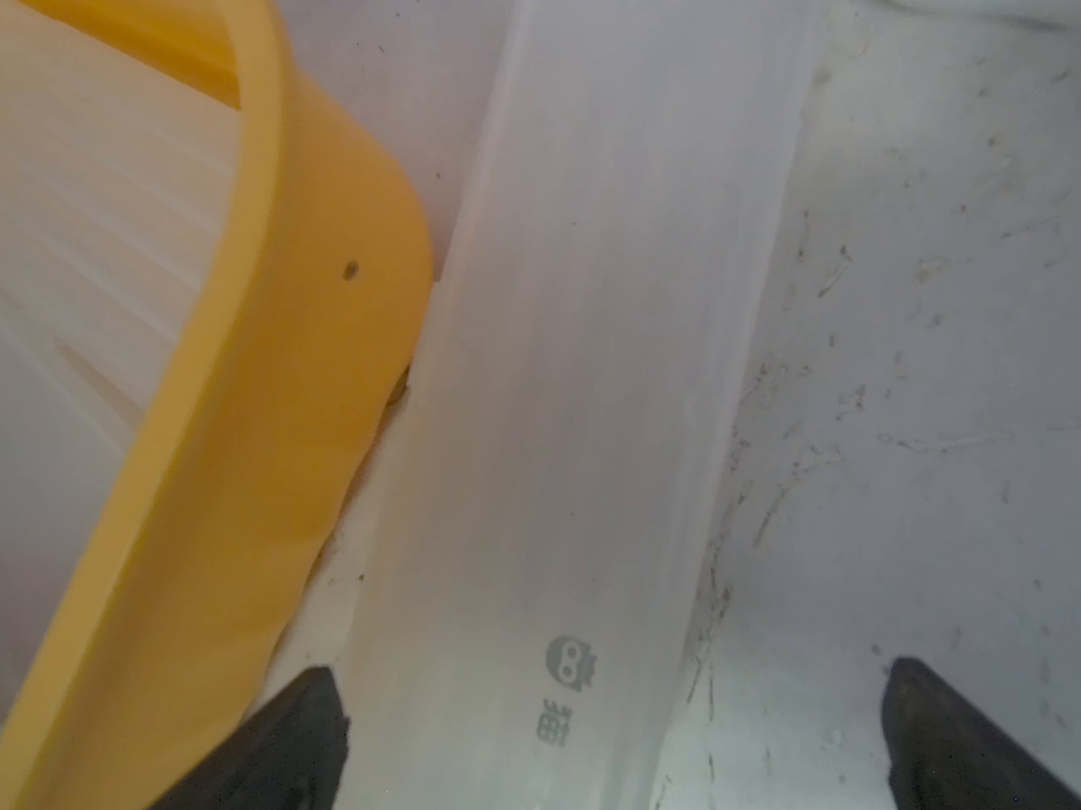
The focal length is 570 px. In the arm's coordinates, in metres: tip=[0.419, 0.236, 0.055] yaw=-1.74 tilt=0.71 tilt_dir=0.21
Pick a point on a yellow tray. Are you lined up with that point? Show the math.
Yellow tray: at (291, 359)
Going straight down, the gripper lands at: (657, 641)
Gap right in the picture ≈ -0.058 m
Gap up in the picture ≈ 0.054 m
Picture right, in the arm's axes = (cos(yaw), sin(yaw)) = (cos(-1.74), sin(-1.74)) = (-0.168, -0.986)
Picture up, in the arm's axes = (-sin(yaw), cos(yaw)) = (0.986, -0.168)
Move = gap right · picture right + gap up · picture up = -0.058 · (-0.168, -0.986) + 0.054 · (0.986, -0.168) = (0.063, 0.048) m
New position = tip + move = (0.419, 0.236) + (0.063, 0.048) = (0.482, 0.284) m
Distance to move = √(0.063² + 0.048²) = 0.079 m
Lined up (within 0.02 m)? 0.079 ≥ 0.02, so no
